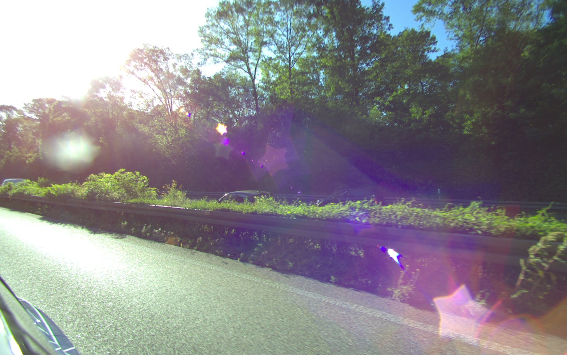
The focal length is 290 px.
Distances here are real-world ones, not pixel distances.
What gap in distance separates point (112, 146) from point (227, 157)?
27038 mm

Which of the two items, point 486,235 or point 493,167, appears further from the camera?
point 493,167

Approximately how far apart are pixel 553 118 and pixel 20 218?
2537 centimetres

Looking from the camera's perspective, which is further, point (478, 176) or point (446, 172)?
point (446, 172)

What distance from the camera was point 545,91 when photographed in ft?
49.8

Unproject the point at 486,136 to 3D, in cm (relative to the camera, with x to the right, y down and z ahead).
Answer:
(1171, -217, 1661)

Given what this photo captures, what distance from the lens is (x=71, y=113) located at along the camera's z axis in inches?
2066

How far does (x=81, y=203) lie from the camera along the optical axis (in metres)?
11.8

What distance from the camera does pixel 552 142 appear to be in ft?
51.6

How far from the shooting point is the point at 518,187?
53.6 feet

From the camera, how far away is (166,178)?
129 ft

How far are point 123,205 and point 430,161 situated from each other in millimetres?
18255

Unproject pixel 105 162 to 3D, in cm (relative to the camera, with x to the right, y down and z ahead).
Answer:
(-2732, -209, 4628)

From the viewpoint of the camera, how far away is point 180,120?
4922 cm

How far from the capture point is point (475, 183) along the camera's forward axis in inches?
685

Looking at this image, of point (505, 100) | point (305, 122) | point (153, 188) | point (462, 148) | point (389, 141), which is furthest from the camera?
point (305, 122)

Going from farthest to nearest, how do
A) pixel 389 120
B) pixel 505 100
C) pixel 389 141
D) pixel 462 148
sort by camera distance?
pixel 389 120
pixel 389 141
pixel 462 148
pixel 505 100

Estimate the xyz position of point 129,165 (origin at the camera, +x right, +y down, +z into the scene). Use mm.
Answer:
(-22060, -1582, 43462)

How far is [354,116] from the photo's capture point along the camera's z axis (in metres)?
26.7

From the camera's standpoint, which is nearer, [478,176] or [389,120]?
[478,176]

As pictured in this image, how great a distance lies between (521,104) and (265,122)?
18533 mm

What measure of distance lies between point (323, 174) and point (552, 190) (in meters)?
14.2

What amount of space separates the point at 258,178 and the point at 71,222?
19.2 meters
